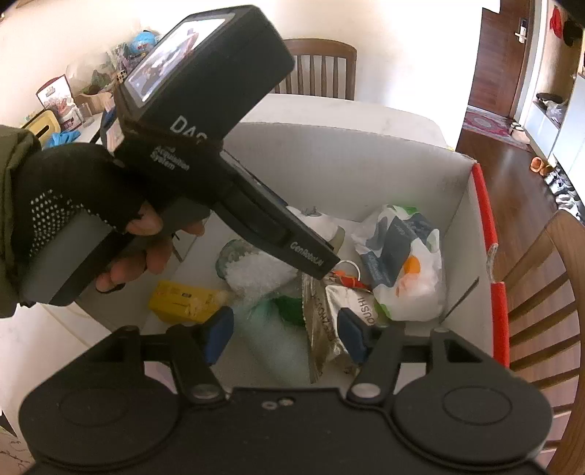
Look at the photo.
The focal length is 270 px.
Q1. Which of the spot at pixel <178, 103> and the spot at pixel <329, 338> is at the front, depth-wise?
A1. For the spot at pixel <178, 103> versus the spot at pixel <329, 338>, closer to the camera is the spot at pixel <178, 103>.

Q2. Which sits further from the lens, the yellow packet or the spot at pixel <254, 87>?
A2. Measured from the camera, the farther of the spot at pixel <254, 87> and the yellow packet is the yellow packet.

